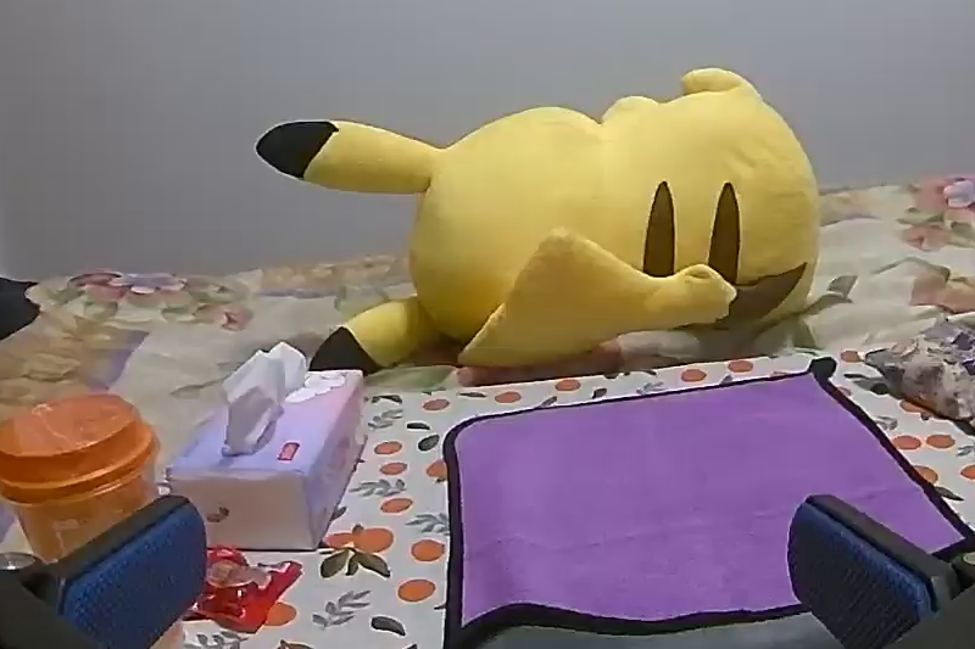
To reach the purple towel at column 667, row 484, the red wrapper would have to move horizontally in the image, toward the right.
In image terms, the vertical direction the yellow plush toy must move to reach the purple towel at column 667, row 484 is down.
If the robot picked up the purple packet, it would carry it to the yellow plush toy by moving it to the left in the frame.
In the image, the red wrapper is, relative to the orange cup, on the right.
the orange cup is the destination; in depth from the camera, the yellow plush toy goes closer
Measured along the camera's axes, the move that sends the tissue box at column 278, row 451 to where the orange-print cloth at column 371, row 549 is comes to 5.7 centimeters to the right, 5.7 centimeters down and 1.0 centimeters back.
Considering only the image's vertical axis, the way the red wrapper lies from the yellow plush toy is down.
